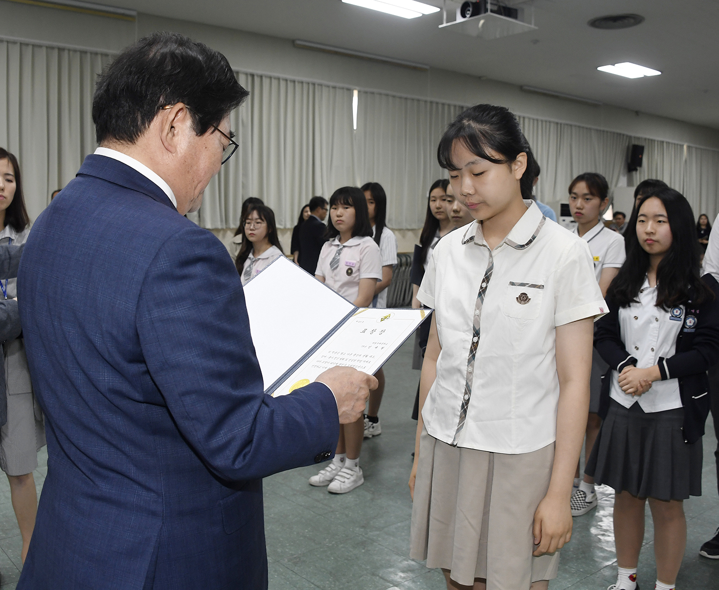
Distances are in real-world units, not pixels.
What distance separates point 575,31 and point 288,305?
7212mm

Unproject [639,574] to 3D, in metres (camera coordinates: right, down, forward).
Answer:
(1.06, 1.06, 2.39)

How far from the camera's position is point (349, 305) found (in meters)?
1.44

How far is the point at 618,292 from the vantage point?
7.27 ft

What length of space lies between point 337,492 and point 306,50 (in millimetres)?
6459

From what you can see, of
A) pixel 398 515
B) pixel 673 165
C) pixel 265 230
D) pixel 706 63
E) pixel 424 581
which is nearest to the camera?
pixel 424 581

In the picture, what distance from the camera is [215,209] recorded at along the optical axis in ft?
24.6

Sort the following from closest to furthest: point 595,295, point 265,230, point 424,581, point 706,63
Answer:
point 595,295 < point 424,581 < point 265,230 < point 706,63

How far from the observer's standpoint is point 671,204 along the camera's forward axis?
7.07 ft

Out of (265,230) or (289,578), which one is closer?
(289,578)

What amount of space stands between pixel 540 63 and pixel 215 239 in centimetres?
906

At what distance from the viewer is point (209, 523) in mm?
990

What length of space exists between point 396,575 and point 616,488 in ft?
2.85

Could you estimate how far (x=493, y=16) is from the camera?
598cm

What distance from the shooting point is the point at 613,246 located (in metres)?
3.12

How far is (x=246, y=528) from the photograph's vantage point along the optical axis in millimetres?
1059

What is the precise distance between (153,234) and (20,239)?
1822 millimetres

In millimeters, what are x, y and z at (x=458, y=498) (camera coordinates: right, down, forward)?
(228, 468, 1452)

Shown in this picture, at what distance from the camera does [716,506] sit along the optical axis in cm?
301

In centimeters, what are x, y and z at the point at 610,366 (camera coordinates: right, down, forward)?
(88, 25, 221)

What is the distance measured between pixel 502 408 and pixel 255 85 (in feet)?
23.3

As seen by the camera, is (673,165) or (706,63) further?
(673,165)

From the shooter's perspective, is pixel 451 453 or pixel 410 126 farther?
pixel 410 126
